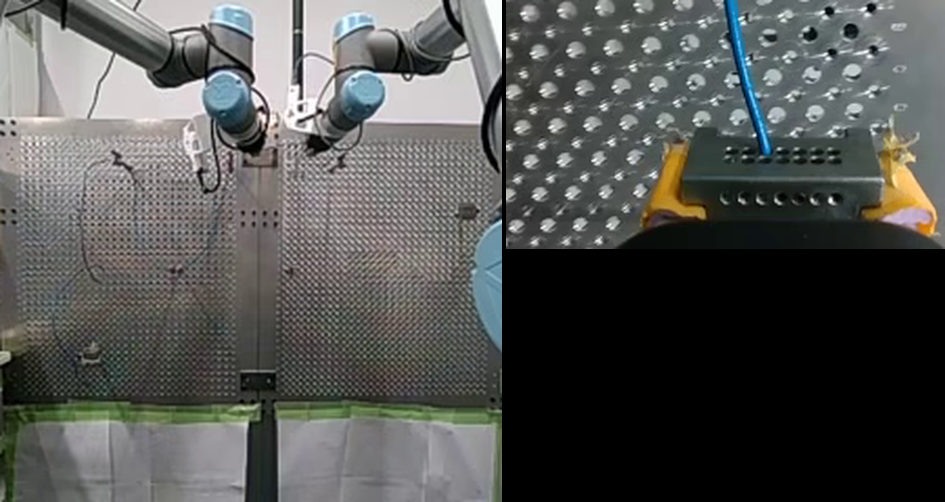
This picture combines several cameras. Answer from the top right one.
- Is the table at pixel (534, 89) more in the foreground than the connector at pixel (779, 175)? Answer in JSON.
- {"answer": false}
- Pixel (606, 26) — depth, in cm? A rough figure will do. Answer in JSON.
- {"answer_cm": 28}
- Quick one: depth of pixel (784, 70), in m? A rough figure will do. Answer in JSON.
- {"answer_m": 0.27}
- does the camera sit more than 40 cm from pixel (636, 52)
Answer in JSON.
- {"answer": false}
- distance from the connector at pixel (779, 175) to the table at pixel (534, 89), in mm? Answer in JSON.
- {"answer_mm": 223}
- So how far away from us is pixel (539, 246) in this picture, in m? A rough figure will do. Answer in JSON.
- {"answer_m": 0.34}
